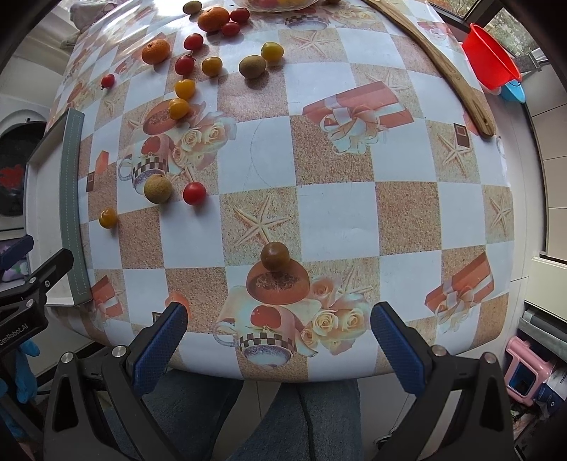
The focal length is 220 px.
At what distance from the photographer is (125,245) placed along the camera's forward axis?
0.639ft

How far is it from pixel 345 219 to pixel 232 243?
95mm

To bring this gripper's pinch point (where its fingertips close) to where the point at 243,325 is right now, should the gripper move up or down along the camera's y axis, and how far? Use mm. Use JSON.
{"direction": "down", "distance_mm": 37}

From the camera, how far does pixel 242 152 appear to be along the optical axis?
171 mm

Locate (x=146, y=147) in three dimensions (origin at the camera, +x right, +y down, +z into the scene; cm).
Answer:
(-13.6, -9.8, 18.1)

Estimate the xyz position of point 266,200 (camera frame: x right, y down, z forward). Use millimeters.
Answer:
(-9, -33, 174)

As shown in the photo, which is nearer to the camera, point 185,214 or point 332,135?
point 332,135

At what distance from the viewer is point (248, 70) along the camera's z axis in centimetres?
14.8

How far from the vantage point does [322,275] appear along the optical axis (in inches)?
6.83

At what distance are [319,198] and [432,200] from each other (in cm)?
10.6

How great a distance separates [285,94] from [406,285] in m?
0.199

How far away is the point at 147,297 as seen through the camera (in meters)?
0.195

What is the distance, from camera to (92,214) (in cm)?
19.8

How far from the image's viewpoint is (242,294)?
0.182 meters

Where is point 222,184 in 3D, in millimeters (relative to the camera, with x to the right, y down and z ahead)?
(-47, -49, 176)

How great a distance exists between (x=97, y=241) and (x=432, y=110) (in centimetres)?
40.0

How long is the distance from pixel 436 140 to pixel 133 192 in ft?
1.006

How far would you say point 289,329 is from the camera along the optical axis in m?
0.176

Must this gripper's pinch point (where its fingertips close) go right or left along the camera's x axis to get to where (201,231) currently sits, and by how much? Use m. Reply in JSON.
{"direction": "left", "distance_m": 0.068}

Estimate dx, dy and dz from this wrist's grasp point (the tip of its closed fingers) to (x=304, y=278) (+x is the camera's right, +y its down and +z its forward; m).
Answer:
(0.020, -0.007, 0.046)

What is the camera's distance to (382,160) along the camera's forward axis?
0.159 m

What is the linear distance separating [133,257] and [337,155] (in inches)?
8.75

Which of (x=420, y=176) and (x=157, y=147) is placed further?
(x=157, y=147)

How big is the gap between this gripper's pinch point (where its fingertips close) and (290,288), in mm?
49
